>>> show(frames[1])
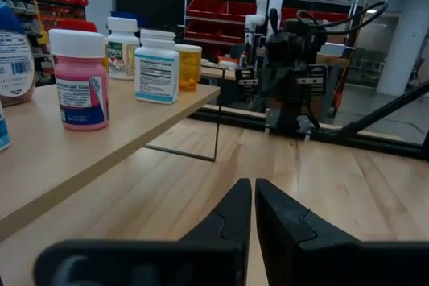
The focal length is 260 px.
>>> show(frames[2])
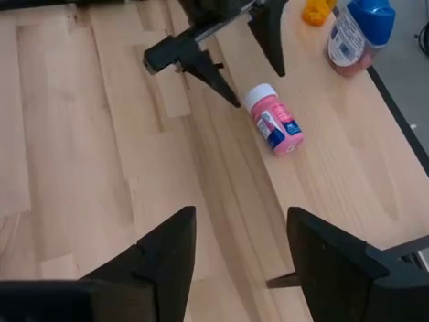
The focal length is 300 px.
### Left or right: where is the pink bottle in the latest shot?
Right.

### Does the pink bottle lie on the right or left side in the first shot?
Left.

